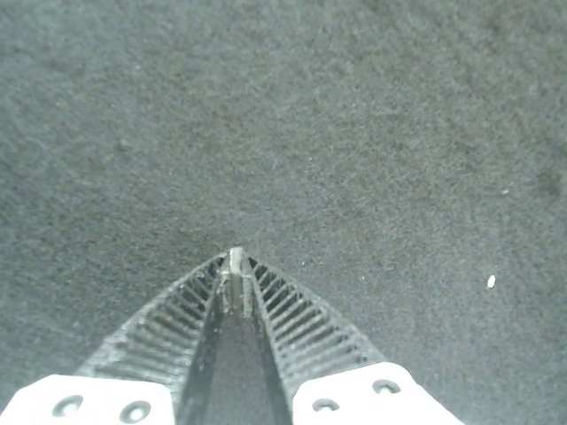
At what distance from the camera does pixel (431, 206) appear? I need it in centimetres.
12 centimetres
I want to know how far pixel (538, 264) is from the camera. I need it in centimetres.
13 centimetres
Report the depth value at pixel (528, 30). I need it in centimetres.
13 centimetres
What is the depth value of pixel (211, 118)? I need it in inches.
5 inches
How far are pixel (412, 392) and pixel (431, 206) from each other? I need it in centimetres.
7 centimetres
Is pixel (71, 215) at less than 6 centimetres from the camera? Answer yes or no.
no
